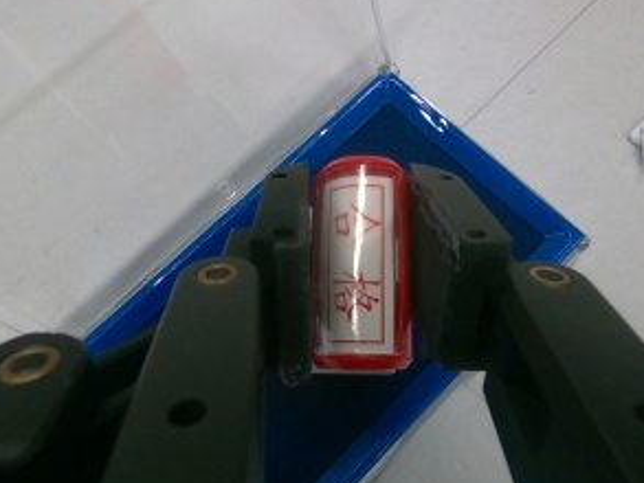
<question>Estimate the distance that separates the red stamp near <361, 275> and the blue tray near <519, 222>. (Unit: m) Return JSON.</question>
<answer>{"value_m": 0.068}</answer>
<question>Estimate the distance that separates point <148, 418> and point <598, 29>. (Unit: m) Return JSON.</question>
<answer>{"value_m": 0.203}</answer>
<question>Estimate the distance that separates point <174, 189> and point <319, 117>. (Unit: m) Return JSON.</question>
<answer>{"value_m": 0.058}</answer>
<question>Estimate the distance that separates point <300, 354> and point <82, 413>. (Unit: m) Return JSON.</question>
<answer>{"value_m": 0.040}</answer>
<question>What's the camera's distance to point <319, 117> in m? Return JSON.</question>
<answer>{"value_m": 0.173}</answer>
<question>I want to know how far point <82, 413> is from the camera. (Unit: m) Return JSON.</question>
<answer>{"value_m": 0.061}</answer>
<question>The blue tray near <519, 222> is it farther from camera than the red stamp near <361, 275>? Return JSON.</question>
<answer>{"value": true}</answer>
<question>Estimate depth: point <300, 354>. (Unit: m) Return JSON.</question>
<answer>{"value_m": 0.091}</answer>
